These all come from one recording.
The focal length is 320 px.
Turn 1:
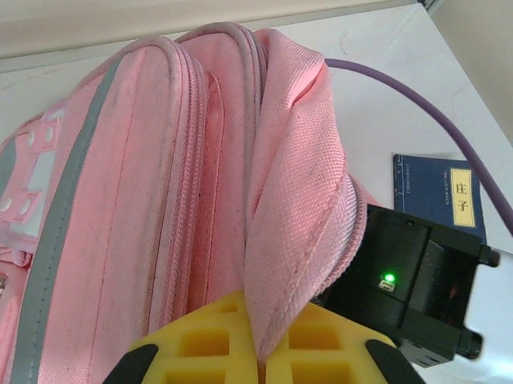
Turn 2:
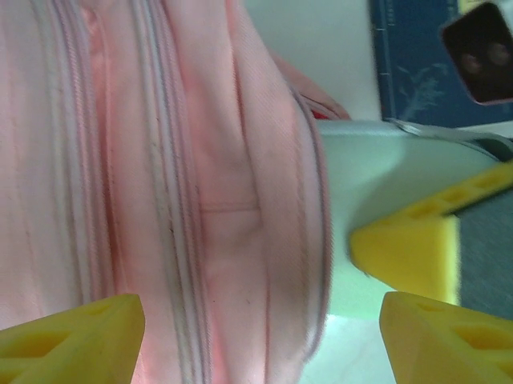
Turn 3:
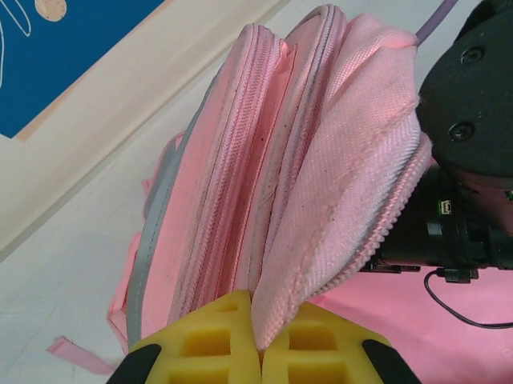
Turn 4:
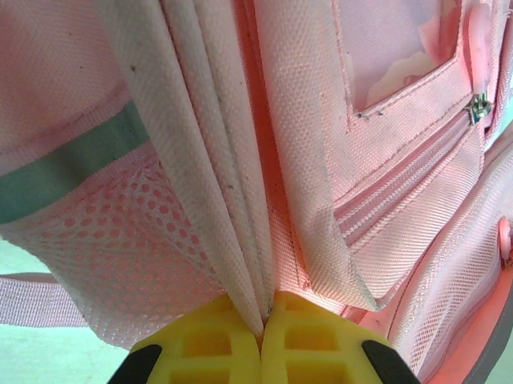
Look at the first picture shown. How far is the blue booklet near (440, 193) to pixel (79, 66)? 56.9 centimeters
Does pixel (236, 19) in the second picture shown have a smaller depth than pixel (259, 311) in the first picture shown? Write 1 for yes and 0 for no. 0
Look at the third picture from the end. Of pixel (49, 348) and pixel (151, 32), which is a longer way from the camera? pixel (151, 32)
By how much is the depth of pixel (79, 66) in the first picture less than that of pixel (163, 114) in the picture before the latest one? 13.2 centimeters
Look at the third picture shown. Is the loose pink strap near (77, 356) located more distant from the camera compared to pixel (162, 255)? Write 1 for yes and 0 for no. 1
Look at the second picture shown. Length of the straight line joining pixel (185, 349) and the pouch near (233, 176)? 5.8 centimeters
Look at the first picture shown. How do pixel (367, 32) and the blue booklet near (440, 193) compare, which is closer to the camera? the blue booklet near (440, 193)
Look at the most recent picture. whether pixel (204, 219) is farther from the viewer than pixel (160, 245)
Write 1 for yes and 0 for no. 0
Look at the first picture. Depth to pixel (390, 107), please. 54.7 centimeters
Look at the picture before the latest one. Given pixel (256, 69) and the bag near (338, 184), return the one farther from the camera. pixel (256, 69)
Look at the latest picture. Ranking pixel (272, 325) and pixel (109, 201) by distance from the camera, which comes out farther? pixel (109, 201)
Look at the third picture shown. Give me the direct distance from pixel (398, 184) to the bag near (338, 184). 1.4 centimeters
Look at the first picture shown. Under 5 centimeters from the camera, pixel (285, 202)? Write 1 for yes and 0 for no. 0
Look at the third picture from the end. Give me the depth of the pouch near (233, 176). 10.0 centimeters
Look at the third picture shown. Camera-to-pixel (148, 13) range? 48.0 centimeters
